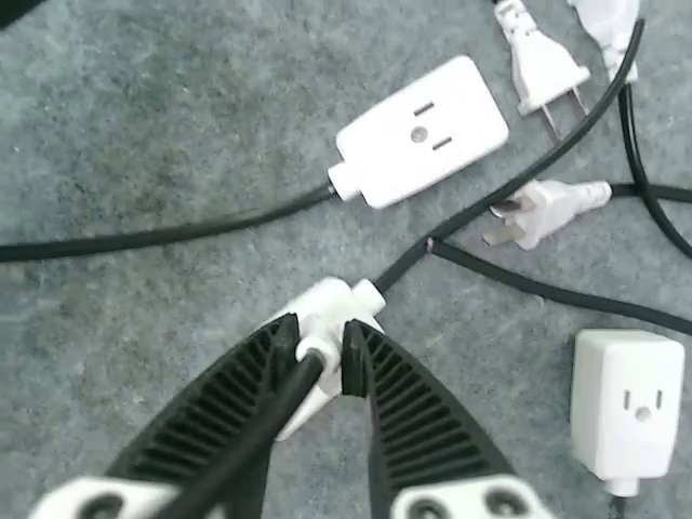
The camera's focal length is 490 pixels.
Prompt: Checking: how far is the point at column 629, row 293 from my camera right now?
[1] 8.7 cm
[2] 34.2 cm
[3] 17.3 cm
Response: [3] 17.3 cm

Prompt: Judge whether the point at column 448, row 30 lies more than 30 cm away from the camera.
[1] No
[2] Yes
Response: [1] No

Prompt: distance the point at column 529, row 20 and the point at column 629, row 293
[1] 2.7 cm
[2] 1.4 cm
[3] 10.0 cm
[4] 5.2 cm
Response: [3] 10.0 cm

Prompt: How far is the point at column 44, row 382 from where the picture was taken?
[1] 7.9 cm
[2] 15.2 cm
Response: [2] 15.2 cm

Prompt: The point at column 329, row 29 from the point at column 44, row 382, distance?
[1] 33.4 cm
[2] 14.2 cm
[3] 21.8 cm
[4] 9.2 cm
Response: [2] 14.2 cm

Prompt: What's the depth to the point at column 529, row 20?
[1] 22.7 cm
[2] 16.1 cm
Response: [2] 16.1 cm

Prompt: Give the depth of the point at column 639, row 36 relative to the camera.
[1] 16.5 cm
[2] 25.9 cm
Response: [1] 16.5 cm

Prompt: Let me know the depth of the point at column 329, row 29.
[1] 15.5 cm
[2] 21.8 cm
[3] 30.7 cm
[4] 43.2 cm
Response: [1] 15.5 cm

